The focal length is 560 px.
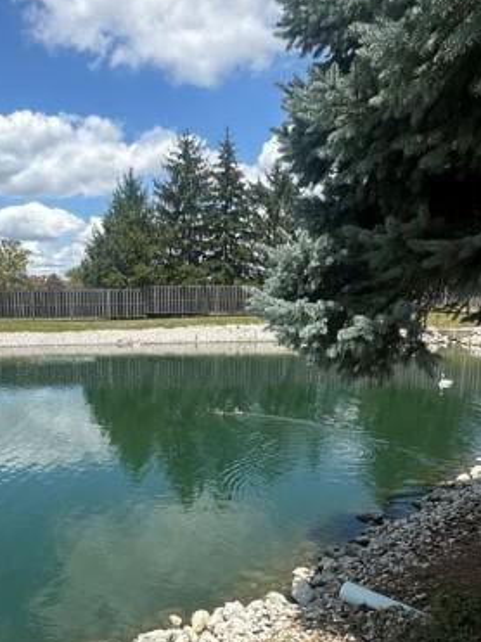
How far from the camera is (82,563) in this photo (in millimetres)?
7730

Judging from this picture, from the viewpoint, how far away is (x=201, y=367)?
27.8 m

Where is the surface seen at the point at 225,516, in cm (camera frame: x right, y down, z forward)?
(-29, 351, 969)

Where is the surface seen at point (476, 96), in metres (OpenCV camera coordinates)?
(1.31, -1.25, 3.73)

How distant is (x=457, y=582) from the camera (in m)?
6.05

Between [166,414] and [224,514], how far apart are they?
8.40 metres

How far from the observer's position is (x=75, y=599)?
22.2ft

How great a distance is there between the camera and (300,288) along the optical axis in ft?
16.0

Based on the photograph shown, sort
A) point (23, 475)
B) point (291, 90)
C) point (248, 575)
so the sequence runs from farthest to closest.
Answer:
point (23, 475)
point (248, 575)
point (291, 90)

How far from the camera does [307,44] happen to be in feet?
16.3

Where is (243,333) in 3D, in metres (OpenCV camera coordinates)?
(-0.07, 1.05, 38.27)

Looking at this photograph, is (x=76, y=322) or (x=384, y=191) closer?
(x=384, y=191)

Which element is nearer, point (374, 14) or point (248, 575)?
point (374, 14)

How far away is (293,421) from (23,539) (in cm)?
987

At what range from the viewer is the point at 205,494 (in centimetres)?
1078

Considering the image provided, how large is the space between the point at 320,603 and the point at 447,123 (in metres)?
4.94

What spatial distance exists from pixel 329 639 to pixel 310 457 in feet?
26.3

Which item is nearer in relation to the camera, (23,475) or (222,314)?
(23,475)

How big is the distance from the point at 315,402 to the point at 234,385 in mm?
4598

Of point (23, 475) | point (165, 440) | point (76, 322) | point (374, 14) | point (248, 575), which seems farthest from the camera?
point (76, 322)

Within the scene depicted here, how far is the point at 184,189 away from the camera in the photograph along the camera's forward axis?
44.0 m

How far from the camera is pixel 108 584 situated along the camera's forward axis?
23.6ft

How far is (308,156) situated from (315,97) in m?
0.53
